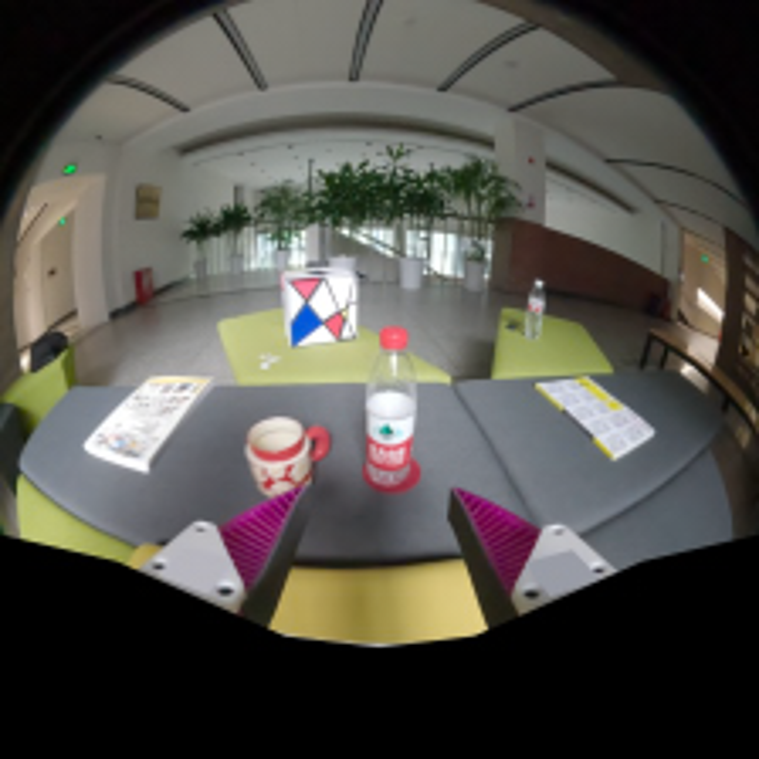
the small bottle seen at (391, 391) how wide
2.3 inches.
